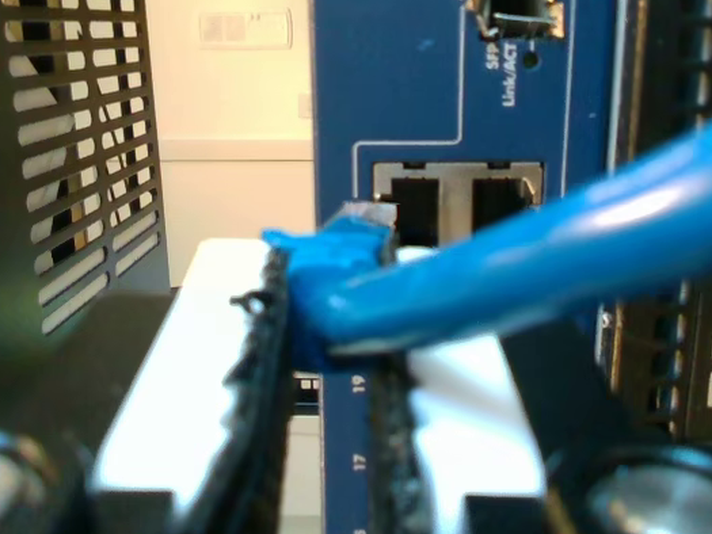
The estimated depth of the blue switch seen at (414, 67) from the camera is 4.8 in.
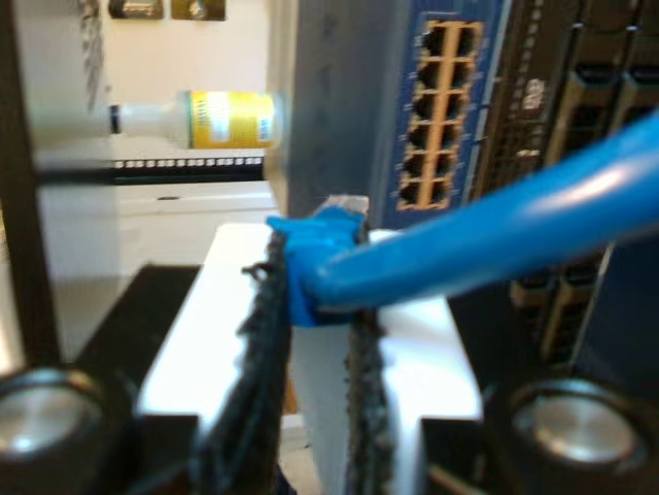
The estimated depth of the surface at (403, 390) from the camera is 2.7 in.
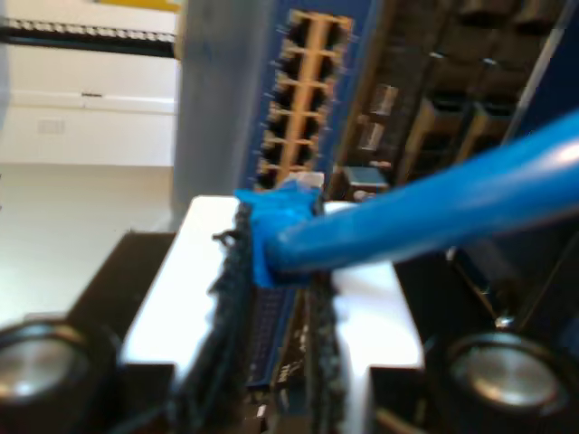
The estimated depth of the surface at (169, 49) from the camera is 33.4 in.
